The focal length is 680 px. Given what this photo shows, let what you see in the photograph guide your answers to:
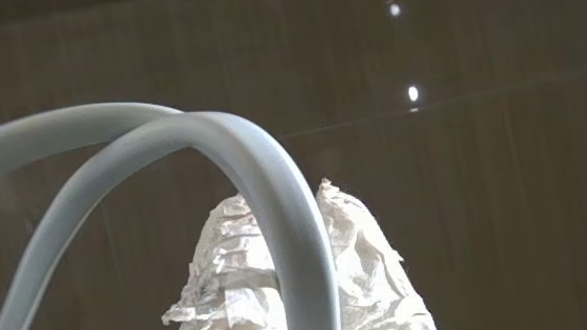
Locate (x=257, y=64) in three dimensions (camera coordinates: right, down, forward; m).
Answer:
(-0.071, -0.191, 1.363)

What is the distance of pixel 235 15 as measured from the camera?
1.354 m

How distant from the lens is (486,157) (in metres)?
1.479

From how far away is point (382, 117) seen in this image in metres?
1.425

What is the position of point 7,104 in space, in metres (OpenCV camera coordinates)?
(-0.526, -0.111, 1.232)

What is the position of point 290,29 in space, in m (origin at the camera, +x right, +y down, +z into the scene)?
(-0.008, -0.260, 1.383)

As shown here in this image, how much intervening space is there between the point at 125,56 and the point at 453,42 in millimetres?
673

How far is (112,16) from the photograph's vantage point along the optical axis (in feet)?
4.228

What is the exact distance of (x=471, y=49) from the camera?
148.3 centimetres

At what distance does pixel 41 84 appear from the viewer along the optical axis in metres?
1.257

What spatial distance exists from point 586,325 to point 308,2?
90.6 centimetres

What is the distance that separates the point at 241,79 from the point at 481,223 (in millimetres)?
589

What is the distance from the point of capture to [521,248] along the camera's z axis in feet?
4.841

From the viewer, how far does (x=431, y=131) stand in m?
1.451

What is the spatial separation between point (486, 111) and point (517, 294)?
0.394 meters

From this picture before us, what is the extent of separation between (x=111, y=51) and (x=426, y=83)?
639mm

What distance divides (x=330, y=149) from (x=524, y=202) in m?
0.445

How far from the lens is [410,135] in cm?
143.9
